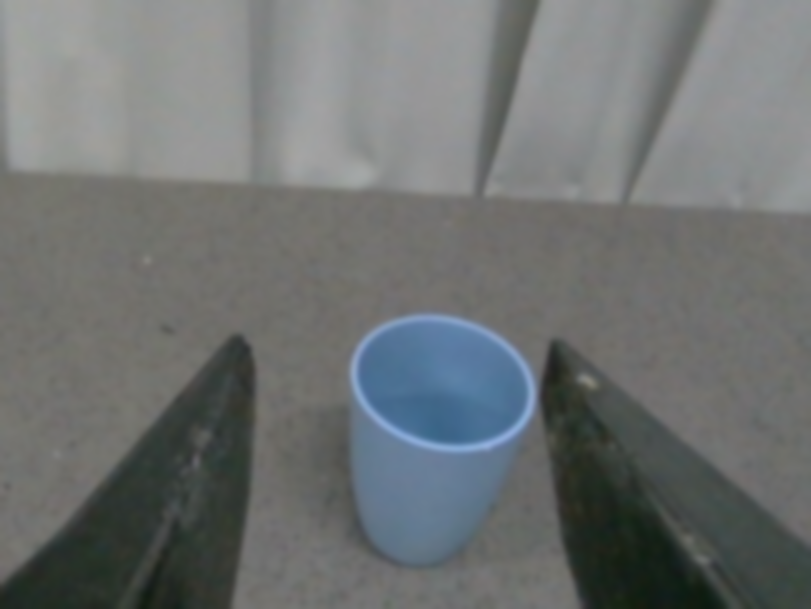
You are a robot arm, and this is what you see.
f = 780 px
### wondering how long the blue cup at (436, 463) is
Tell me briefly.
About 115 mm, I think.

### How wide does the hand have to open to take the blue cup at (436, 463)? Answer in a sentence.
I'd say 73 mm.

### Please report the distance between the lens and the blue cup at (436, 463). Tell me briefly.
Depth: 309 mm.

